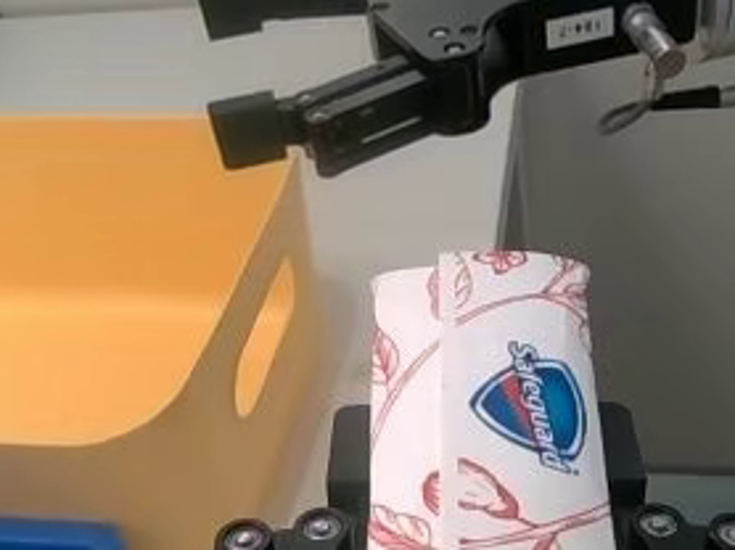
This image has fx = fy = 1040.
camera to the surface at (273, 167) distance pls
The surface at (273, 167) appears at a camera distance of 46.8 centimeters.
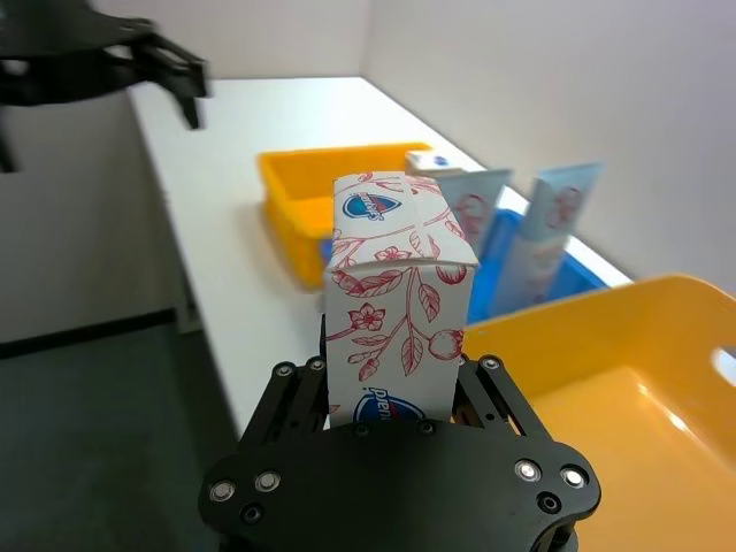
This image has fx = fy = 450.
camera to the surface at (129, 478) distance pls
The surface at (129, 478) appears at a camera distance of 95.7 centimeters.
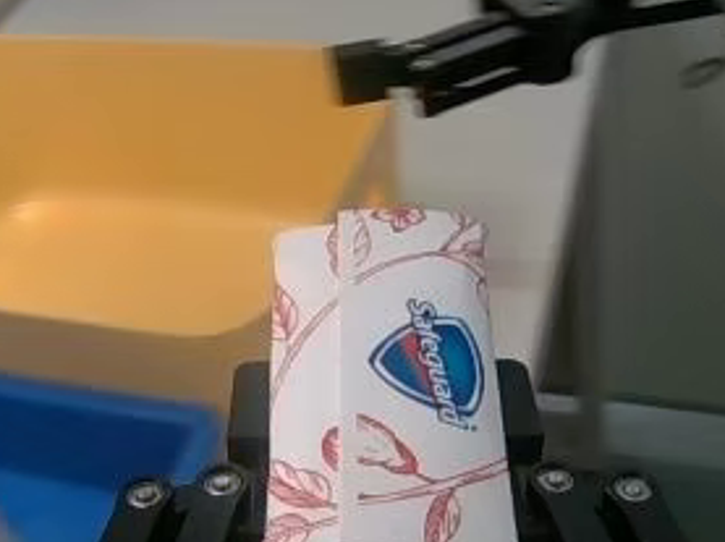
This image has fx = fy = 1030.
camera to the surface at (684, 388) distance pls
The surface at (684, 388) appears at a camera distance of 115.5 centimeters.
